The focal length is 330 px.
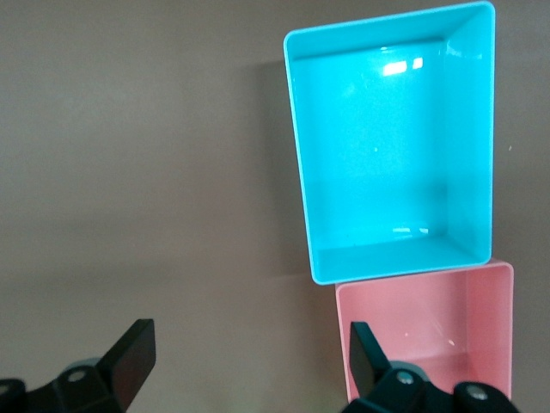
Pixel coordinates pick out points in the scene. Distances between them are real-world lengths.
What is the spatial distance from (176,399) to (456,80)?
0.718 m

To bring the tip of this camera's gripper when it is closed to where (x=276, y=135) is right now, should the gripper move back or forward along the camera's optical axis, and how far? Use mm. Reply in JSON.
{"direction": "forward", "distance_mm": 345}

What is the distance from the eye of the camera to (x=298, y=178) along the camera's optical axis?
20.62 inches

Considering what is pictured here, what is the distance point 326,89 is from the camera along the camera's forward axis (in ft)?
1.611

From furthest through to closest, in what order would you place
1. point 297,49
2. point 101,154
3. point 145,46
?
point 101,154 → point 145,46 → point 297,49

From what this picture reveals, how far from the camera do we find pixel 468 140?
44.8cm

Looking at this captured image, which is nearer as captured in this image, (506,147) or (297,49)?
(297,49)

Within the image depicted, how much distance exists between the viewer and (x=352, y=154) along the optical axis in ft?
1.683

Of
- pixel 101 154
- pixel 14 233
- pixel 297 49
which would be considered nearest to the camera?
pixel 297 49

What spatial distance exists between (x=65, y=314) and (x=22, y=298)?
79 millimetres

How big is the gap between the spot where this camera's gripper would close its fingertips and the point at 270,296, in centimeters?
41.9

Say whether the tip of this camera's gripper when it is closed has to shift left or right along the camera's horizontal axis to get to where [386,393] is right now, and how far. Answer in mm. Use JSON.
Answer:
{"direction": "right", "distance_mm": 43}

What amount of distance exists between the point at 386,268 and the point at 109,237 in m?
0.442

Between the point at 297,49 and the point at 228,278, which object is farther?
the point at 228,278

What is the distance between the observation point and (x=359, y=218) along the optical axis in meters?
0.537

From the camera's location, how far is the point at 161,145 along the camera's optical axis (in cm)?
51.5

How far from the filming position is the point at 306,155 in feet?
1.686

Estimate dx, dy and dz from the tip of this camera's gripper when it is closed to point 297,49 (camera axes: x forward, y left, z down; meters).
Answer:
(0.275, -0.038, -0.269)

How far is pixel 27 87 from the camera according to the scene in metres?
0.498

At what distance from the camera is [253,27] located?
47.4cm

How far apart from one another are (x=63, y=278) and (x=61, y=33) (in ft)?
1.285

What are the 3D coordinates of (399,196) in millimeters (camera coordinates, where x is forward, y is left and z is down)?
(527, -194, -18)

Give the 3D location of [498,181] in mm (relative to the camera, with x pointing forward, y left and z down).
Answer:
(519, -349, -41)

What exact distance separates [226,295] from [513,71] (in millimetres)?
564

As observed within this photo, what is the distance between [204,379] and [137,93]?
510 mm

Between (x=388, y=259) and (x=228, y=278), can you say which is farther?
(x=228, y=278)

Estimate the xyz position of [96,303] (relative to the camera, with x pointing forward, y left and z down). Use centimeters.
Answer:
(58.1, 31.8, 16.8)
